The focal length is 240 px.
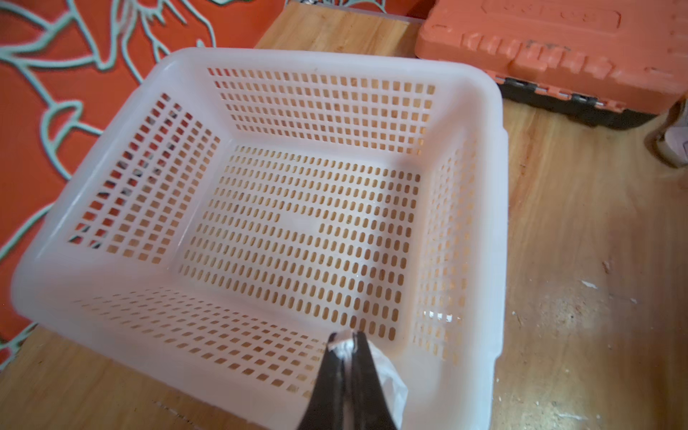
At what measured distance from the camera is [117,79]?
0.975ft

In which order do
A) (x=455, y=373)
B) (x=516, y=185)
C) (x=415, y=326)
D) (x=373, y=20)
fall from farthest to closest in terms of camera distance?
(x=373, y=20), (x=516, y=185), (x=415, y=326), (x=455, y=373)

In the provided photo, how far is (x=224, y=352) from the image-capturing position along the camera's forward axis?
165 mm

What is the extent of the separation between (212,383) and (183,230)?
0.208m

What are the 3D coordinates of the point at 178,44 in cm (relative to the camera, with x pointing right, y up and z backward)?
(-24.3, 21.9, -34.4)

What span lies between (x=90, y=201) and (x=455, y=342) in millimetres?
321

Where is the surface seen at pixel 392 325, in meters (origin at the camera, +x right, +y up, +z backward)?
(0.042, -0.104, -0.226)

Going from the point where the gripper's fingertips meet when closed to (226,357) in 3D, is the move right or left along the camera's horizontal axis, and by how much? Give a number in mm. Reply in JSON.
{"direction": "left", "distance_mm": 81}

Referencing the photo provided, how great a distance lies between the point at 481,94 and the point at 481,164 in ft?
0.204

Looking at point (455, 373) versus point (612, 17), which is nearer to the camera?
point (455, 373)

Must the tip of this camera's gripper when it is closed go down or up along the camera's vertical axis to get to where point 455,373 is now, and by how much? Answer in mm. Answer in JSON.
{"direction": "down", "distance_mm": 38}

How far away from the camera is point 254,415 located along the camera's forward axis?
128 mm

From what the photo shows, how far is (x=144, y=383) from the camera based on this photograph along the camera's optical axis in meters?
0.243

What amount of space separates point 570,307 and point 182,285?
38.7cm

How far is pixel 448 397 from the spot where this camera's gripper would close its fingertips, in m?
0.085

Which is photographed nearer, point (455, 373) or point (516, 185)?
point (455, 373)

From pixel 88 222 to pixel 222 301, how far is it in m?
0.136

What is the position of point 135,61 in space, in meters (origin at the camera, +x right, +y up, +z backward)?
(-0.271, 0.175, -0.308)

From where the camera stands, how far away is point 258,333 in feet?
0.672

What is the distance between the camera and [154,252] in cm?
26.7

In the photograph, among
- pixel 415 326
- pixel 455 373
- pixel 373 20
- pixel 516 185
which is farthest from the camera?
pixel 373 20

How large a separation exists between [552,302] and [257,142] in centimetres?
37.0

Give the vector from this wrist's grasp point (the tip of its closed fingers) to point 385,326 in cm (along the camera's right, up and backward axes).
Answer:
(3.5, -5.4, -13.2)

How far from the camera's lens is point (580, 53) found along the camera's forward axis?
0.252 meters

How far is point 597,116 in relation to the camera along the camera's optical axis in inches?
10.55

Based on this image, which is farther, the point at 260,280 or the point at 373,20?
the point at 373,20

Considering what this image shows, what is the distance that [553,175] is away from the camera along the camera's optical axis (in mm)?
265
